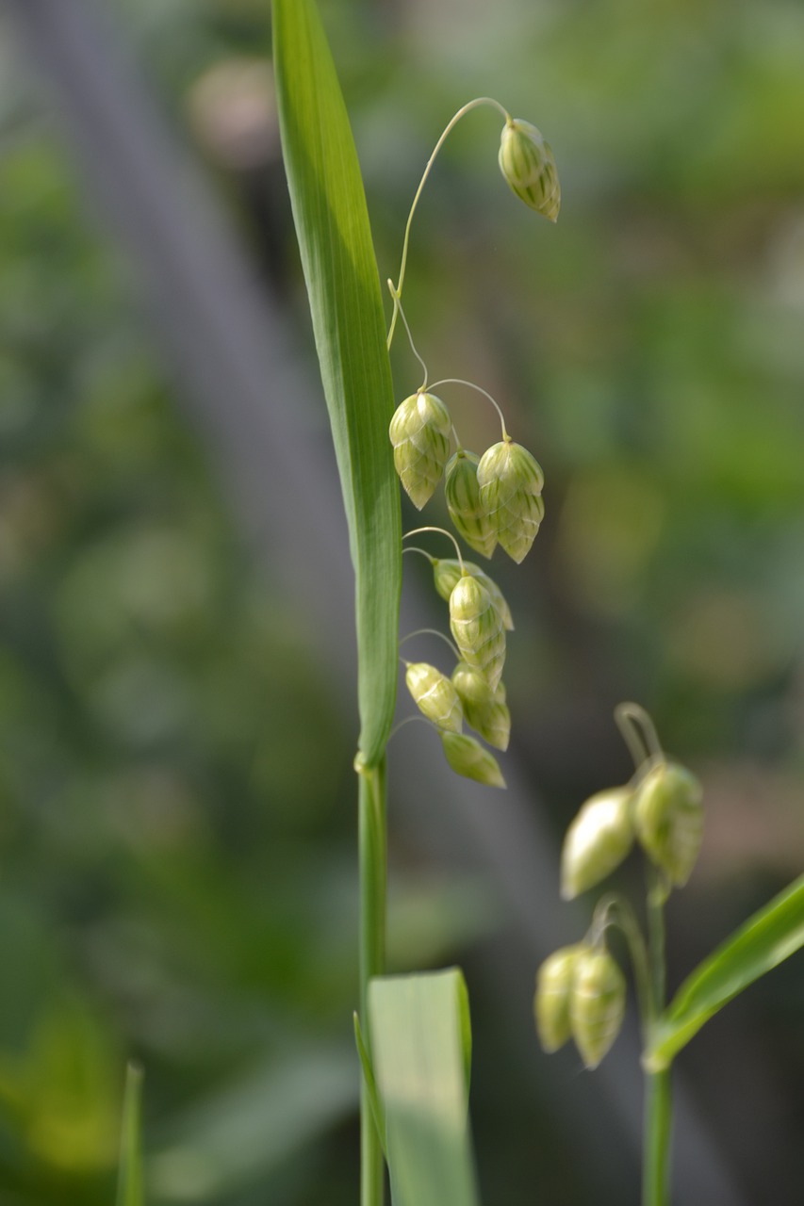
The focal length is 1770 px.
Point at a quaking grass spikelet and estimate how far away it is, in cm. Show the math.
Position in the image: (597, 1004)
Edge pixels: (592, 1067), (598, 950)
Size in the image = sqrt((598 - 592)^2 + (1067 - 950)^2) = 117 px
True size ≈ 1.4 cm
Distance = focal length * true size / size in the image = 1770 * 1.4 / 117 = 21.2 cm
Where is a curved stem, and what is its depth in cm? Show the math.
Position in the image: (419, 193)
Edge pixels: (387, 348), (477, 97)
Size in the image = sqrt((477 - 387)^2 + (348 - 97)^2) = 267 px
True size ≈ 2.6 cm
Distance = focal length * true size / size in the image = 1770 * 2.6 / 267 = 17.2 cm
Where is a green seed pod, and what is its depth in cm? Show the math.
Position in the image: (670, 819)
Edge pixels: (665, 762), (680, 887)
Size in the image = sqrt((680 - 665)^2 + (887 - 762)^2) = 126 px
True size ≈ 1.5 cm
Distance = focal length * true size / size in the image = 1770 * 1.5 / 126 = 21.1 cm
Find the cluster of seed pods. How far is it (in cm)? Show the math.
Position in the image: (476, 513)
Edge pixels: (461, 774), (500, 107)
Size in the image = sqrt((500 - 461)^2 + (774 - 107)^2) = 668 px
True size ≈ 6.8 cm
Distance = focal length * true size / size in the image = 1770 * 6.8 / 668 = 18.0 cm
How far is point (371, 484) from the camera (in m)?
0.171
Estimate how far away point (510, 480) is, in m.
0.179
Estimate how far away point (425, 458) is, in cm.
17.7
